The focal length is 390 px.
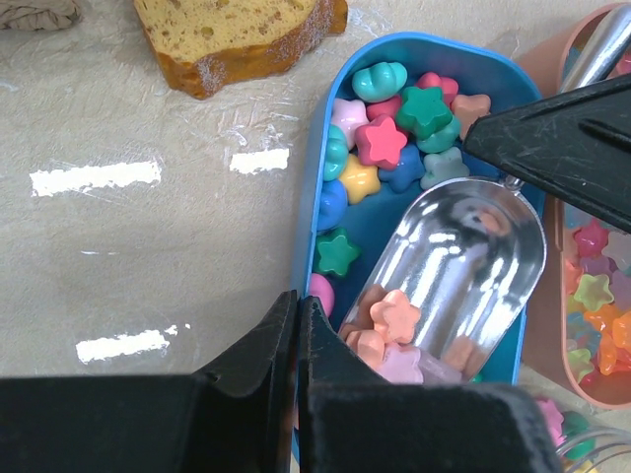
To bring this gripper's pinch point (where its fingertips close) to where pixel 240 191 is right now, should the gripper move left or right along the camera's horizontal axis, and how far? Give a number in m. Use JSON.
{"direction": "left", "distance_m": 0.030}

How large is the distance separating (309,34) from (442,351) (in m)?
0.15

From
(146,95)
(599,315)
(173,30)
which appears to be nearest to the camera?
(173,30)

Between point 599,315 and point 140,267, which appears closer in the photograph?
point 140,267

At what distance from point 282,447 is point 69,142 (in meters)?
0.16

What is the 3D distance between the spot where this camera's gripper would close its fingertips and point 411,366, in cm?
5.3

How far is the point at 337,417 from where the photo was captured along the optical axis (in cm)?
3.1

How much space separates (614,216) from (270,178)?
13.4cm

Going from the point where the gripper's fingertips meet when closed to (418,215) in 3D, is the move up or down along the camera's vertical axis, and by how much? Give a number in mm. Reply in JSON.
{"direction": "up", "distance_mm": 34}

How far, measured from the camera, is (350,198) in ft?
0.57

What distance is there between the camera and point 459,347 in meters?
0.16

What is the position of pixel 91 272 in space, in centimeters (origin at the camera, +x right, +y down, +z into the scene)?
(-10.1, 1.4, 16.7)

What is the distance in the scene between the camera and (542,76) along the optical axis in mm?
170

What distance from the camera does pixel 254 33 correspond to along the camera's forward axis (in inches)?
5.98

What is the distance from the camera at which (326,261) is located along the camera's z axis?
169 millimetres

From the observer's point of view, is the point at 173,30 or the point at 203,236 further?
the point at 203,236

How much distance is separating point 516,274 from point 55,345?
0.20 metres

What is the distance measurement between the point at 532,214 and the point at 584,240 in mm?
98

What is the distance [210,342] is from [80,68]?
0.13 meters

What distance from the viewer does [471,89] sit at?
6.88 inches

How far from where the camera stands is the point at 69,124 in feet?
0.53

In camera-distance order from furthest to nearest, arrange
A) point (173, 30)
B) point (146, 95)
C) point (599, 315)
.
point (599, 315), point (146, 95), point (173, 30)

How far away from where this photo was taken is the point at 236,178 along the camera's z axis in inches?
7.01

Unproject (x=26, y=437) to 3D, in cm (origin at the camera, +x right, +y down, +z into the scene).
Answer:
(-2.3, 1.5, 2.9)

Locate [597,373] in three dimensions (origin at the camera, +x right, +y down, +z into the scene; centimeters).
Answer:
(14.7, 7.1, 20.2)

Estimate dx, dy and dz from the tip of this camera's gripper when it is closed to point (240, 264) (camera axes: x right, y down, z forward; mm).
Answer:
(-30, -13, 33)

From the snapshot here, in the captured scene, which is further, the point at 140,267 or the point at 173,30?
the point at 140,267
